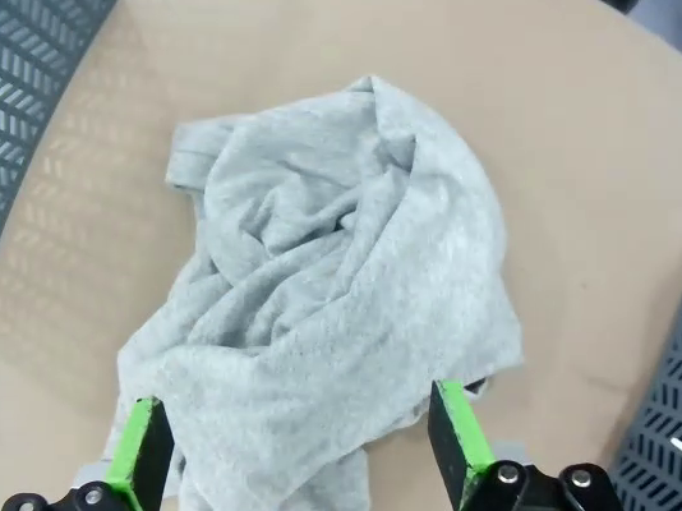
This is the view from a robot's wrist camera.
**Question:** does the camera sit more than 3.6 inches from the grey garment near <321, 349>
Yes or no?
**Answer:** Yes.

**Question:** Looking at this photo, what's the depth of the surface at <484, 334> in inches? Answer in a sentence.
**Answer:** The depth of the surface at <484, 334> is 8.3 inches.

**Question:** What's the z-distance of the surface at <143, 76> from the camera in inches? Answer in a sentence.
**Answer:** The z-distance from the camera to the surface at <143, 76> is 10.8 inches.

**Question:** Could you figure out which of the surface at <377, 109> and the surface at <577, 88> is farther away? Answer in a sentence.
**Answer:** In terms of distance to the camera, between the surface at <377, 109> and the surface at <577, 88> the larger belongs to the surface at <577, 88>.

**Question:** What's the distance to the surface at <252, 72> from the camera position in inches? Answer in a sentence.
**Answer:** The surface at <252, 72> is at a depth of 10.7 inches.

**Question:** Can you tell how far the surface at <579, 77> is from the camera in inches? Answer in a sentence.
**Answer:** The depth of the surface at <579, 77> is 10.4 inches.

